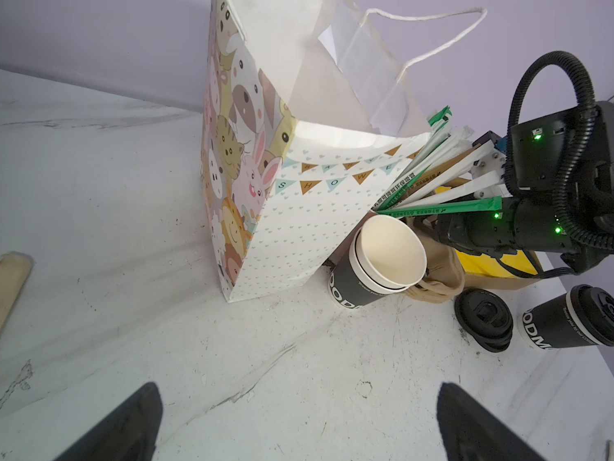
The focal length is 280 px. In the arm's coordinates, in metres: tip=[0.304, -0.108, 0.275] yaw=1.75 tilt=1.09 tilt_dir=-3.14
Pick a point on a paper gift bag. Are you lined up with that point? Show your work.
Paper gift bag: at (317, 127)
Going straight down, the gripper lands at: (224, 430)
Offset right in the picture ≈ 0.007 m
Offset up in the picture ≈ 0.127 m
Picture right, in the arm's axes = (cos(yaw), sin(yaw)) = (cos(1.75), sin(1.75)) = (-0.178, 0.984)
Picture up, in the arm's axes = (-sin(yaw), cos(yaw)) = (-0.984, -0.178)
Move = offset right × picture right + offset up × picture up = 0.007 × (-0.178, 0.984) + 0.127 × (-0.984, -0.178) = (-0.126, -0.016) m
New position = tip + move = (0.304, -0.108) + (-0.126, -0.016) = (0.178, -0.124) m
Distance to move = √((-0.126)² + (-0.016)²) = 0.127 m
Lined up (within 0.02 m)? 0.127 ≥ 0.02, so no
